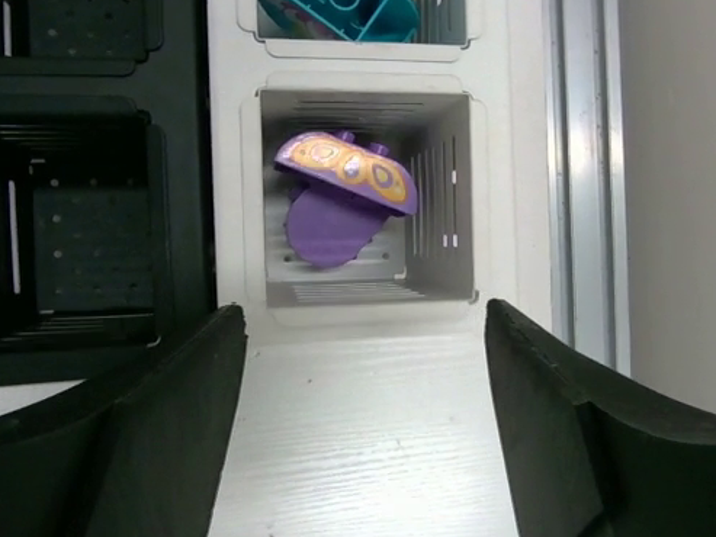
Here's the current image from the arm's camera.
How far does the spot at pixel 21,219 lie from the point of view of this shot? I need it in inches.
10.7 in

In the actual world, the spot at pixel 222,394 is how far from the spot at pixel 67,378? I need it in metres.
0.084 m

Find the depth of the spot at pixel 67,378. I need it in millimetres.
187 mm

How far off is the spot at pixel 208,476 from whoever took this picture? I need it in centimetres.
12.0 cm

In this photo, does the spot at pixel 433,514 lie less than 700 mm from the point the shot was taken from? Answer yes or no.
Yes

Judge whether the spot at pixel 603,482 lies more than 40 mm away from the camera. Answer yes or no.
Yes

